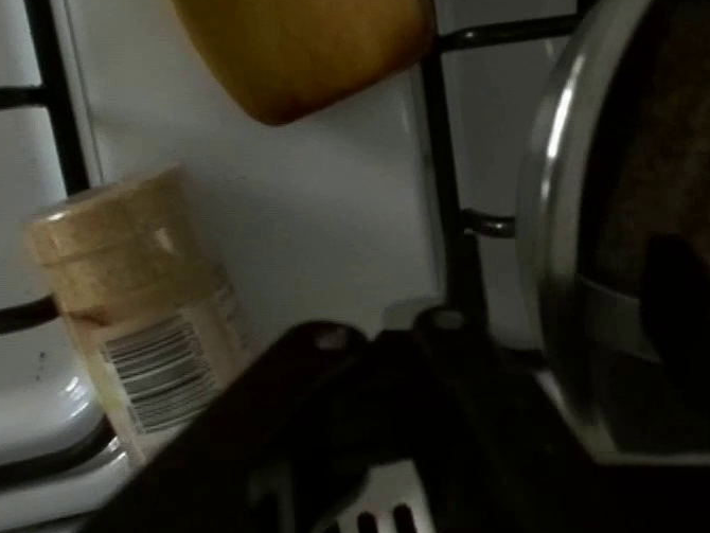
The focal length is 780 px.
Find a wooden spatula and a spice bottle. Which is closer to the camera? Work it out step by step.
Wooden spatula: at (286, 29), depth ≈ 22.4 cm
Spice bottle: at (158, 344), depth ≈ 19.6 cm
Compare the depths: 19.6 < 22.4
Answer: spice bottle
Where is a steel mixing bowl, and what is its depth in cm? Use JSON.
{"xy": [572, 124], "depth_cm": 13.1}
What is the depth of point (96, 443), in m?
0.243
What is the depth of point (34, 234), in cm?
19.5
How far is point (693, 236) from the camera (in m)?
0.191
